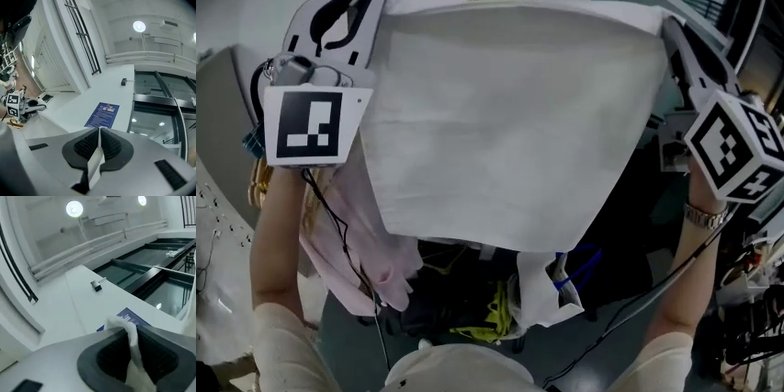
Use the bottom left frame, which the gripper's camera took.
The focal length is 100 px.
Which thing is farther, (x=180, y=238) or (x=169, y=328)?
(x=180, y=238)

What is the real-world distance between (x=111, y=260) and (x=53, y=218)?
2.633 m

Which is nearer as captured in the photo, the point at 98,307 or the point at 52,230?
the point at 98,307

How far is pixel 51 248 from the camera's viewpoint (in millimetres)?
3387

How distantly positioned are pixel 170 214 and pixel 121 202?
100.46 inches

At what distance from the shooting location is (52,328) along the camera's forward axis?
107.0 centimetres

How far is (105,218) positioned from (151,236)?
232.3cm

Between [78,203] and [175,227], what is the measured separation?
4559mm

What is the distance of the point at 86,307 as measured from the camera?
3.497 ft

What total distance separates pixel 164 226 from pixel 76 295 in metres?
5.542

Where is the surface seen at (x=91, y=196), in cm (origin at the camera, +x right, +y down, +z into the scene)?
(-57.2, -358.7, 274.1)

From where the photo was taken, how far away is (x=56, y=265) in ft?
9.806

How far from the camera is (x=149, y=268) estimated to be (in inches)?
66.78

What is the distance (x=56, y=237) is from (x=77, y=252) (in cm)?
107.8

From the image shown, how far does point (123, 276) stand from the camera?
7.525 ft

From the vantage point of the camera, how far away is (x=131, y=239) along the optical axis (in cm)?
352.0

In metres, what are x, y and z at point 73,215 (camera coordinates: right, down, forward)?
(-1.066, -2.661, 2.931)

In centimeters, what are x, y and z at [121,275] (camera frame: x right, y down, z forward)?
(56.1, -44.6, 236.2)

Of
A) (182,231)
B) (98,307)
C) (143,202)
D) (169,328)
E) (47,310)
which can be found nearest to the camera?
(169,328)

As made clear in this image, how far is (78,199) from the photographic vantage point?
273.9 centimetres

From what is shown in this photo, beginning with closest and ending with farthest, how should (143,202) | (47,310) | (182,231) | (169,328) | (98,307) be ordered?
(169,328)
(98,307)
(47,310)
(182,231)
(143,202)

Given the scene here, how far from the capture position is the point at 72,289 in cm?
164.6

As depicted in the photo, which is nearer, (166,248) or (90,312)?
(90,312)
